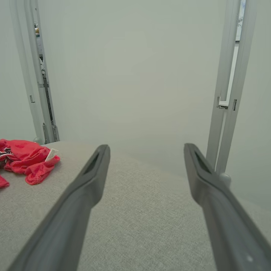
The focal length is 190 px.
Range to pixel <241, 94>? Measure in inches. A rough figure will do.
22 in
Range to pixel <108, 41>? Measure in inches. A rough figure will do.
32 in
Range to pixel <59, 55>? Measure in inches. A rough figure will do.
41 in
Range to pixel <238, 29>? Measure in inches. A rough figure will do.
20 in
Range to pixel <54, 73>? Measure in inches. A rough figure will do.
44 in
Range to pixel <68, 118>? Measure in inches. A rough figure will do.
46 in
